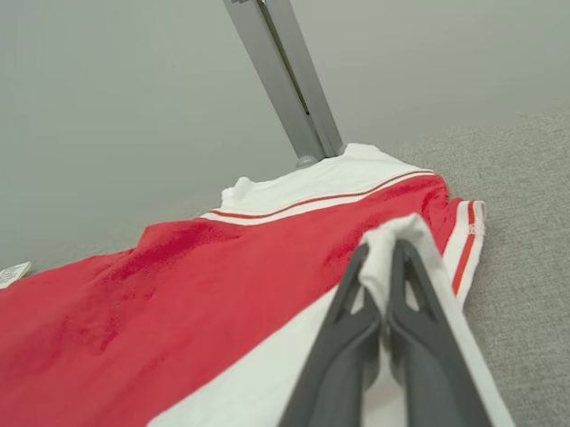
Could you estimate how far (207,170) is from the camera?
0.738 m

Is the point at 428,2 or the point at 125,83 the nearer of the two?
the point at 428,2

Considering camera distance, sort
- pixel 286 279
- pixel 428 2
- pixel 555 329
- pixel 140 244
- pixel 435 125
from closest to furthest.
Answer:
pixel 555 329, pixel 286 279, pixel 140 244, pixel 428 2, pixel 435 125

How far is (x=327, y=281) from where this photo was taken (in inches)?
8.52

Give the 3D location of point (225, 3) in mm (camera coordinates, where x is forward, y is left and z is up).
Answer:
(586, 73, 265)

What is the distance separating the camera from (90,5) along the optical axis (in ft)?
2.033

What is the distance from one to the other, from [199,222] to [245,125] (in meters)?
0.400

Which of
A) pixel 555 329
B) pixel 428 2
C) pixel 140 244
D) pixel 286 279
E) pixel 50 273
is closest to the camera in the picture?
pixel 555 329

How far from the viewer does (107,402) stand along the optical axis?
0.721 feet

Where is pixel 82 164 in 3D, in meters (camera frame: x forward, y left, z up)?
(0.774, 0.315, 0.077)

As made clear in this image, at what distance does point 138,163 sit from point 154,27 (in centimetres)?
21.8

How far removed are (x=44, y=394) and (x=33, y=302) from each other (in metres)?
0.101

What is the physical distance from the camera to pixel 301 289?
22.2 centimetres

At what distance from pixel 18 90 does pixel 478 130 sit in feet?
2.188

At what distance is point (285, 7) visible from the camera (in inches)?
22.60

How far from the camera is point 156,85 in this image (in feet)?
2.199

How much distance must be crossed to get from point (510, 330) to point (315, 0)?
0.504 metres

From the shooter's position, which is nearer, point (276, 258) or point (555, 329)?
point (555, 329)

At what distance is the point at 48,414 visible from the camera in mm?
235

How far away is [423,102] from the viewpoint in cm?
60.3

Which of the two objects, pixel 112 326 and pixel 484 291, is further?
pixel 112 326

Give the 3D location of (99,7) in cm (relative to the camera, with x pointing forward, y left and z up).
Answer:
(61.9, 23.3, 26.4)

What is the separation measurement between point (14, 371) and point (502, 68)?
587 millimetres
